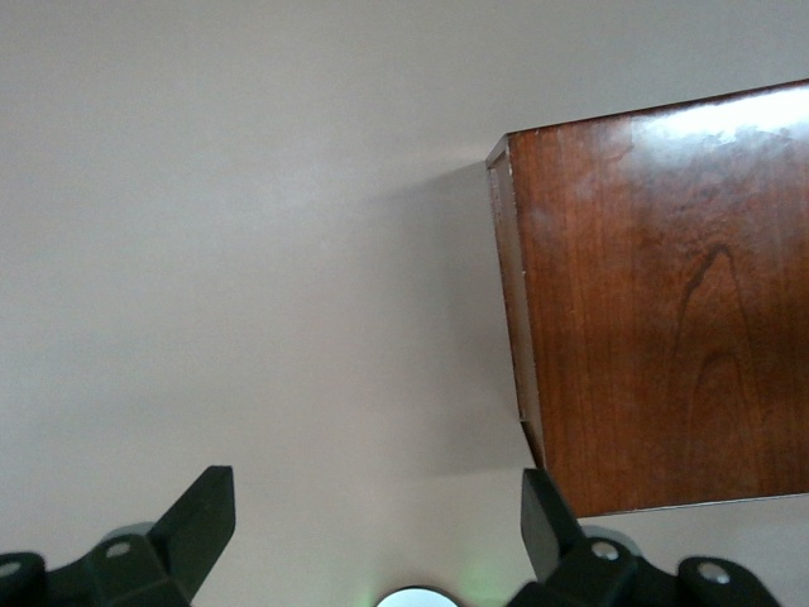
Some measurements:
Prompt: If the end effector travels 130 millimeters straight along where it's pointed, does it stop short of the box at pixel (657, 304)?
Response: Yes.

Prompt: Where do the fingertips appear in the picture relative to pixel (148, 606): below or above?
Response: The fingertips appear above pixel (148, 606) in the picture.

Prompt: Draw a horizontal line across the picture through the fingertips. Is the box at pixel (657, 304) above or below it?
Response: The box at pixel (657, 304) appears above the fingertips in the picture.

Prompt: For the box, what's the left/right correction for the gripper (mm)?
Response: From here, 215 millimeters to the right.

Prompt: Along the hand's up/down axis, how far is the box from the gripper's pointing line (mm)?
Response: 45 millimeters up in the wrist view.

